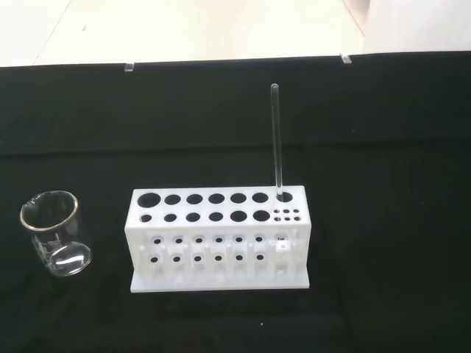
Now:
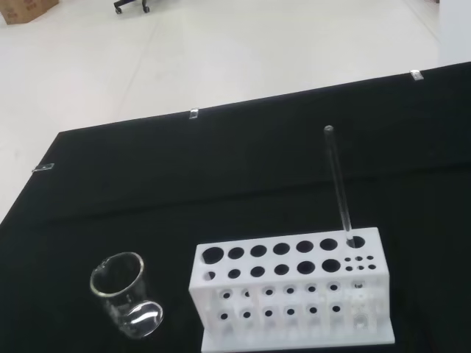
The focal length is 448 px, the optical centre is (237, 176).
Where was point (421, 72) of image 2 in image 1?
[349, 56]
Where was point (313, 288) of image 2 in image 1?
[240, 239]
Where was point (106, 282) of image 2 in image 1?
[36, 218]
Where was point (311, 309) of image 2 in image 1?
[237, 257]
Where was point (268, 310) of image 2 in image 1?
[197, 256]
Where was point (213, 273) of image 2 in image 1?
[149, 216]
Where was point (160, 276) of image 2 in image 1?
[89, 220]
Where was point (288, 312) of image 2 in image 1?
[216, 258]
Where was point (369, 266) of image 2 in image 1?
[294, 218]
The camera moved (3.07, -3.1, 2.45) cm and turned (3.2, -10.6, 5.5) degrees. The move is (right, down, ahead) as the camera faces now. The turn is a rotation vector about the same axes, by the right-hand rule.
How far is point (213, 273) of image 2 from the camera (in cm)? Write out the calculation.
Match in image 1: (149, 216)
Lens distortion: small
Without the rotation = (149, 216) rotated by (-3.2, 10.6, -5.5) degrees = (238, 245)
Parallax in y = 245 - 273 = -28 px
Pixels from centre = 245 - 176 = 69 px
Depth = (focal length · move down - pixels from centre · move ahead) / parallax = (448 · (-3.1) - 69 · 2.45) / (-28) = (-1388.8 - 169.05) / (-28) = -1557.85 / (-28) = 55.6 cm
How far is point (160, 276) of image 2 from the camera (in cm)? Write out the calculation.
Match in image 1: (89, 220)
Lens distortion: small
Without the rotation = (89, 220) rotated by (-3.2, 10.6, -5.5) degrees = (182, 253)
Parallax in y = 253 - 276 = -23 px
Pixels from centre = 253 - 176 = 77 px
Depth = (focal length · move down - pixels from centre · move ahead) / parallax = (448 · (-3.1) - 77 · 2.45) / (-23) = (-1388.8 - 188.65) / (-23) = -1577.45 / (-23) = 68.6 cm
